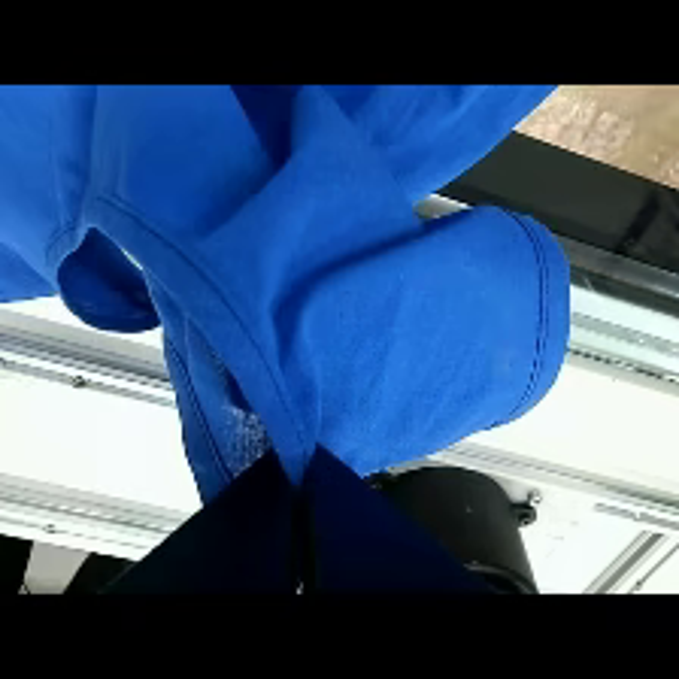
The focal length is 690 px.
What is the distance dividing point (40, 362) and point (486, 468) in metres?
0.279

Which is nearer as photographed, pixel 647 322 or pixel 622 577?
pixel 647 322

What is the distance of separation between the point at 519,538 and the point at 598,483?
0.078 meters

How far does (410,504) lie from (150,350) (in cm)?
18.2

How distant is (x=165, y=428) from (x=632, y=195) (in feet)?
0.957

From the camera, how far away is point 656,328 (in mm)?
386

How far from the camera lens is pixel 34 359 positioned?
40.2 cm

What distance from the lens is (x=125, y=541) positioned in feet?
1.658

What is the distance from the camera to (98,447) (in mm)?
450

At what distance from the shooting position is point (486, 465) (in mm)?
440

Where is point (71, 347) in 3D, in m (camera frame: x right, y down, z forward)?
(-0.128, -0.017, 0.399)

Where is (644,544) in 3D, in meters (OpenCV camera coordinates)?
(0.253, 0.121, 0.506)

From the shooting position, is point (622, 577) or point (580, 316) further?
point (622, 577)

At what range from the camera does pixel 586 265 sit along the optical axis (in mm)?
366

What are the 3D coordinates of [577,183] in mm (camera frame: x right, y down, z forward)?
(138, -95, 341)

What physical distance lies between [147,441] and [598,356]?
277mm

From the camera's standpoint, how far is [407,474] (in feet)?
1.467

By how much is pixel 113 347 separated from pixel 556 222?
25.0 cm

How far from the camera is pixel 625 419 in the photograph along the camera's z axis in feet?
1.398

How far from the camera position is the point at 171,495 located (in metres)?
0.480
